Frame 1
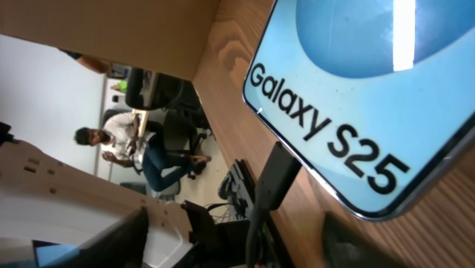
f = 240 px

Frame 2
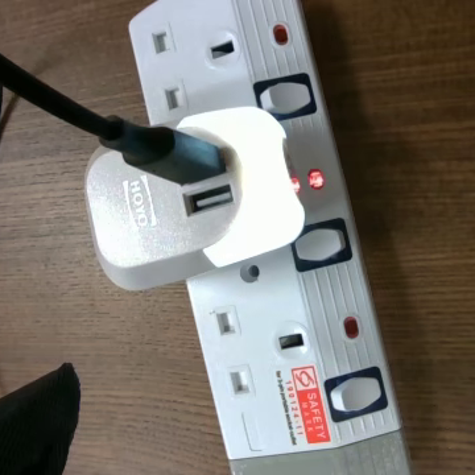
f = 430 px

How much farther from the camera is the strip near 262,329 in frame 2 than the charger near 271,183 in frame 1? 2.7 in
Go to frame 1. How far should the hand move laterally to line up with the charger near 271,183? Right: 0.5 in
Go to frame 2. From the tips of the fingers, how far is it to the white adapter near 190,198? 2.4 in
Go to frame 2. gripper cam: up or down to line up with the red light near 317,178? Up
